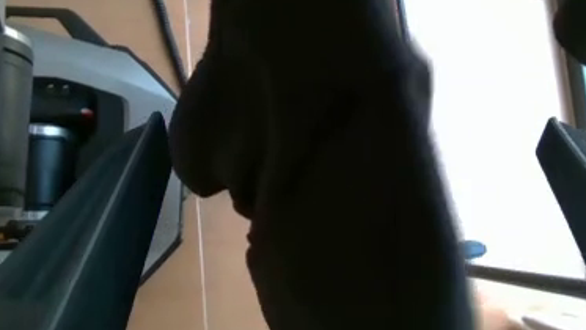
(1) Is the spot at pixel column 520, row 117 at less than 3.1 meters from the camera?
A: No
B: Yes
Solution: B
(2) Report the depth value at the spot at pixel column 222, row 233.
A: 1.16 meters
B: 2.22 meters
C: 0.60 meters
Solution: A
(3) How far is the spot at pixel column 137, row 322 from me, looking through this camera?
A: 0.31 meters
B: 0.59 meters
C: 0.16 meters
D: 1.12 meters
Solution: D
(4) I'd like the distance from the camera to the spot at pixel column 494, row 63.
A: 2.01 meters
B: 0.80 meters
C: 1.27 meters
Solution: C
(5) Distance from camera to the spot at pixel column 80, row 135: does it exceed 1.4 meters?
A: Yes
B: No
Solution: B
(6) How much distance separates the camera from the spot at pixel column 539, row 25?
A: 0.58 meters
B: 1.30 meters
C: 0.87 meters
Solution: B
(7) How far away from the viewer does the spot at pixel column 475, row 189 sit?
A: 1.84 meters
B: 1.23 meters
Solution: B
